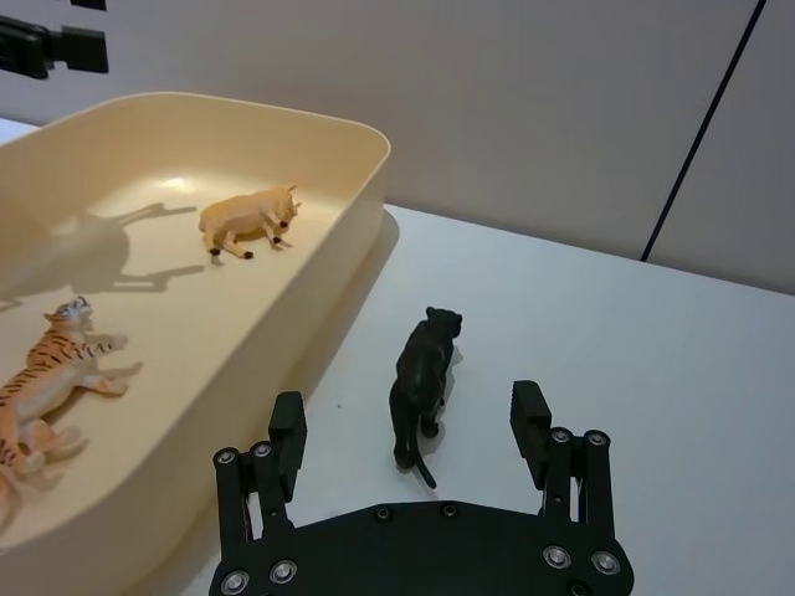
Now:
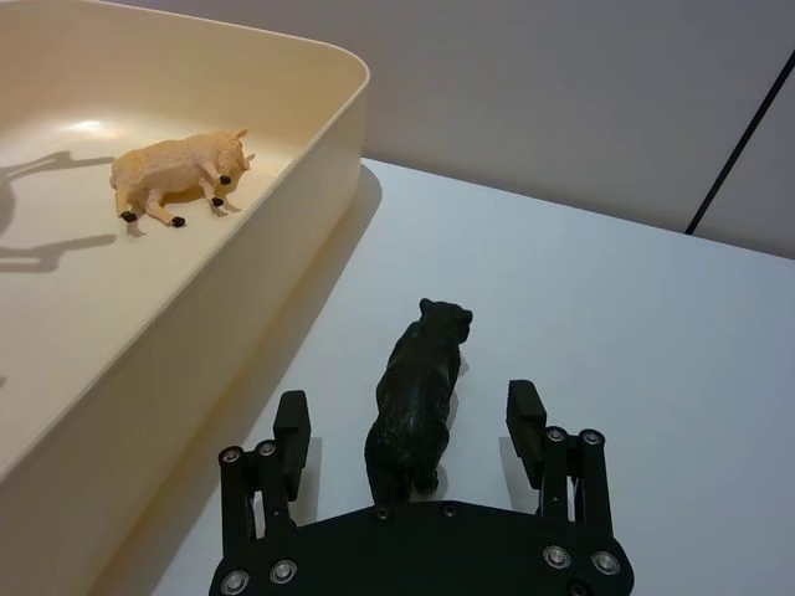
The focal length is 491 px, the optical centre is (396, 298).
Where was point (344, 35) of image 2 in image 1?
[371, 113]
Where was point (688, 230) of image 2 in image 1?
[642, 258]
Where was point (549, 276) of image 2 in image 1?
[528, 293]
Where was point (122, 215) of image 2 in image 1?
[210, 251]
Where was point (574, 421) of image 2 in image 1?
hidden
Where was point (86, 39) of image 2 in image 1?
[178, 119]
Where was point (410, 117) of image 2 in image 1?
[422, 172]
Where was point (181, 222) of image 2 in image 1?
[250, 255]
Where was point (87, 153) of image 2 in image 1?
[176, 203]
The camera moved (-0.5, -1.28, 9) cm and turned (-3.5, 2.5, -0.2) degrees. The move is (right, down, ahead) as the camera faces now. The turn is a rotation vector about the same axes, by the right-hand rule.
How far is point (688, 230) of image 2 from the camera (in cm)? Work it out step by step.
Same point in image 1: (642, 258)
Lens distortion: small
Corrected for the turn = (642, 258) rotated by (3.5, -2.5, 0.2) degrees = (617, 230)
Disparity in x = 617 - 688 = -71 px
Pixels from centre = 617 - 396 = 221 px
Depth = (focal length * move right - pixels from centre * move ahead) / disparity = (491 * (-0.5) - 221 * 9) / (-71) = (-245.5 - 1989) / (-71) = -2234.5 / (-71) = 31.5 cm
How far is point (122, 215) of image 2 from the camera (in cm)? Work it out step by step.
Same point in image 1: (210, 251)
Lens distortion: small
Corrected for the turn = (210, 251) rotated by (3.5, -2.5, 0.2) degrees = (184, 219)
Disparity in x = 184 - 122 = 62 px
Pixels from centre = 184 - 396 = -212 px
Depth = (focal length * move right - pixels from centre * move ahead) / disparity = (491 * (-0.5) - (-212) * 9) / 62 = (-245.5 - (-1908)) / 62 = 1662.5 / 62 = 26.8 cm
